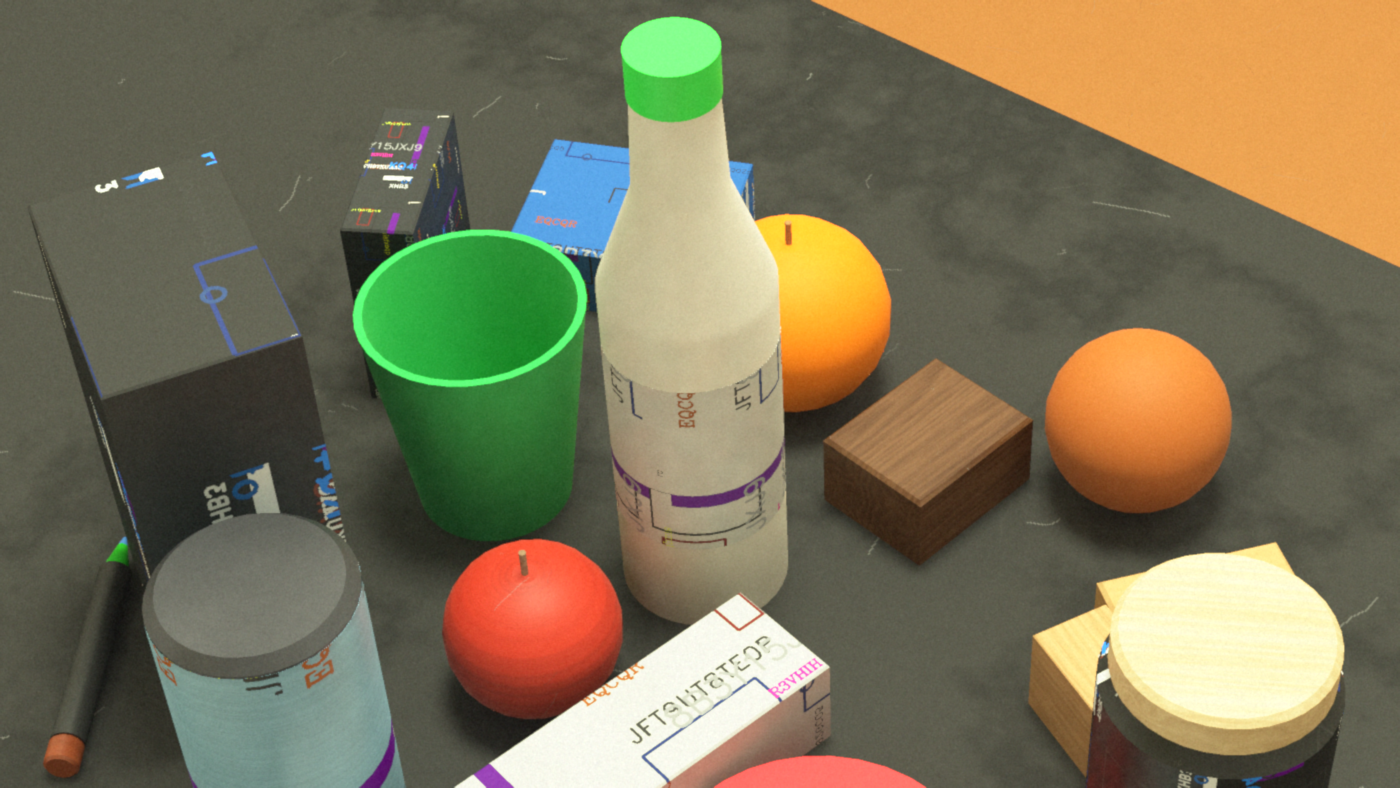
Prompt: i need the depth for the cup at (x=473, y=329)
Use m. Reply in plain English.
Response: Roughly 0.947 metres from the viewpoint.

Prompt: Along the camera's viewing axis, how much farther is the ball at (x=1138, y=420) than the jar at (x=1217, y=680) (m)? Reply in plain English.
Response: Looks like 0.208 metres.

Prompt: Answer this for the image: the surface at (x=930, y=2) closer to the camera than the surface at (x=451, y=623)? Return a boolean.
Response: False

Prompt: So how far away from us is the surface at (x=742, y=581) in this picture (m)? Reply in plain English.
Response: Somewhere near 0.893 metres.

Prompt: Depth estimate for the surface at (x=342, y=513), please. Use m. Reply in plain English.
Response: About 0.952 metres from the camera.

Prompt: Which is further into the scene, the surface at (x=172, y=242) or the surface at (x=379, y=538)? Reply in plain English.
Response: The farther one is the surface at (x=379, y=538).

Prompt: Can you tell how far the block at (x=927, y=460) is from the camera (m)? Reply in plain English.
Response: Looks like 0.911 metres.

